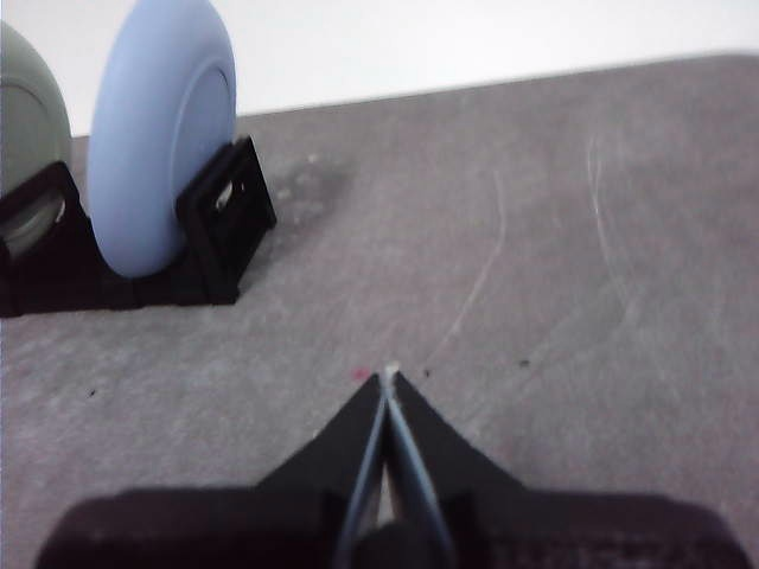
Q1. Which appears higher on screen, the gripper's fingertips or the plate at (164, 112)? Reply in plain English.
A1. The plate at (164, 112) is higher in the photo.

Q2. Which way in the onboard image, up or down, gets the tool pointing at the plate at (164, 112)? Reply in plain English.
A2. Up, toward the plate at (164, 112).

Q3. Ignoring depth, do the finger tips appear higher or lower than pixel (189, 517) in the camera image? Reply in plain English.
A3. The finger tips are higher in the camera image.

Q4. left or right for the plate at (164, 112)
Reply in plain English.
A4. I'm going with left.

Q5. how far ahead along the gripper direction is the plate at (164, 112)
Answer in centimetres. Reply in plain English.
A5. I'd say 20.0 centimeters.

